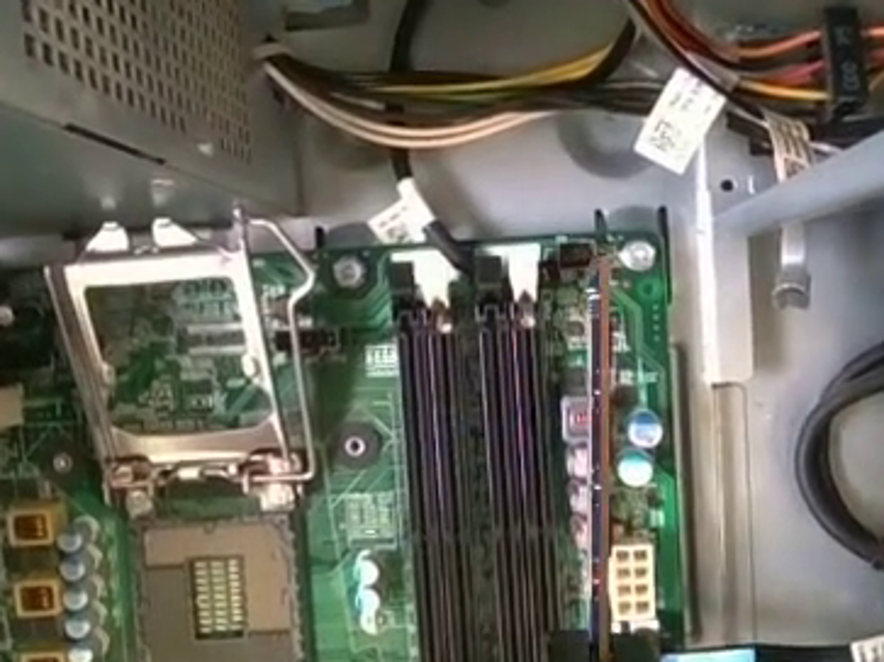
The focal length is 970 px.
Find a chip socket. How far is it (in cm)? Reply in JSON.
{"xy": [220, 582], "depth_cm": 24.4}
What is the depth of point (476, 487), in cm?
23.8
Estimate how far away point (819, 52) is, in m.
0.217
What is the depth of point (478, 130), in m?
0.241
